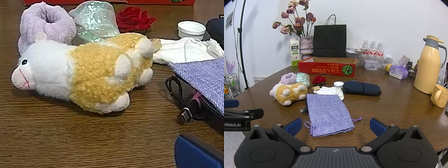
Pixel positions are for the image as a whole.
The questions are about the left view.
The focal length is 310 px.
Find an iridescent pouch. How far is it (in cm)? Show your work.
Location: (95, 20)
Edge pixels: (75, 24), (115, 17)
Size in pixels = sqrt((115 - 75)**2 + (24 - 17)**2) = 41 px
True size ~ 5.0 cm
Depth = focal length * true size / size in pixels = 310 * 5.0 / 41 = 37.8 cm
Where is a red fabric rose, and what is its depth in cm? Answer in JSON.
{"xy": [134, 19], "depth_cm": 41.0}
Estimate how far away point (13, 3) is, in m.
0.587
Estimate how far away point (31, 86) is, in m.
0.291
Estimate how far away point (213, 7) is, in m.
0.562
